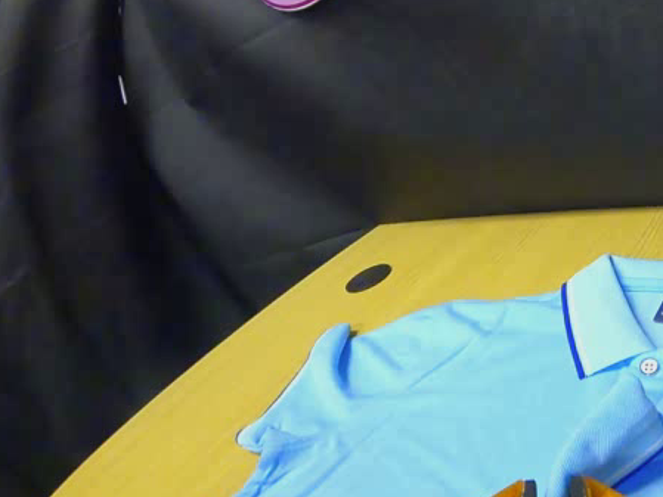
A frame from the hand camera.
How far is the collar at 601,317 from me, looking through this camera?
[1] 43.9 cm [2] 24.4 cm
2
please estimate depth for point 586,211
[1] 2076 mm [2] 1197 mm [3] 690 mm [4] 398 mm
4
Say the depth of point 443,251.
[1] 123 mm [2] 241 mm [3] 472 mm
3
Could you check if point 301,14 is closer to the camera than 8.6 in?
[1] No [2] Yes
1
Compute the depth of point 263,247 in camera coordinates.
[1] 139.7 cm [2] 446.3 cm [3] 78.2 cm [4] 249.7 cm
3
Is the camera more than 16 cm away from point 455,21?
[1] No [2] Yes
2
